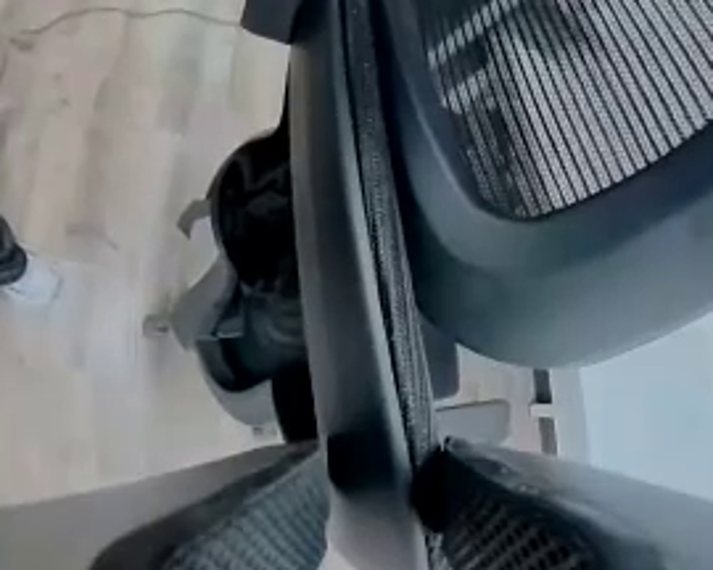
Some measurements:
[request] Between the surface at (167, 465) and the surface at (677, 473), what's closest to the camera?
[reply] The surface at (167, 465).
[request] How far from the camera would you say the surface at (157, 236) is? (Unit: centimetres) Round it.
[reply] 101 centimetres.
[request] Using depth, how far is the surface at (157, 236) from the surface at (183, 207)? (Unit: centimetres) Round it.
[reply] 11 centimetres.
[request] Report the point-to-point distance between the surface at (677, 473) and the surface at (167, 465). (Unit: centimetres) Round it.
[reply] 158 centimetres.
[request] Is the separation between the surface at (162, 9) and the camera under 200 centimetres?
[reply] Yep.
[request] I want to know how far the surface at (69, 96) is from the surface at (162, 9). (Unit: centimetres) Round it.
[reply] 45 centimetres.
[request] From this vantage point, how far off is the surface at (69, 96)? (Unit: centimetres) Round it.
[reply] 90 centimetres.
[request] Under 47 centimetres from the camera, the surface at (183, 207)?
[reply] Nope.
